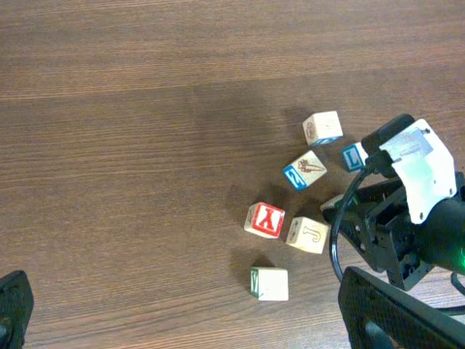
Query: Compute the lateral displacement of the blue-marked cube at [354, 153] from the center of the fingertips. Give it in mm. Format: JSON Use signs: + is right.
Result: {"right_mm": 193}
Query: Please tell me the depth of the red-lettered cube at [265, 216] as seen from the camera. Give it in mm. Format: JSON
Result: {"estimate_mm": 332}
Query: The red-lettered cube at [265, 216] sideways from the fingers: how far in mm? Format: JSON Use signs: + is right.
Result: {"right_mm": 82}
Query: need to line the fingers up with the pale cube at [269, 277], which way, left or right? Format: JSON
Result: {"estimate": "right"}
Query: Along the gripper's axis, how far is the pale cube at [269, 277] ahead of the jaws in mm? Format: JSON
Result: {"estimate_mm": 171}
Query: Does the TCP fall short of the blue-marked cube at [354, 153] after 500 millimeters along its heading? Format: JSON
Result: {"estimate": false}
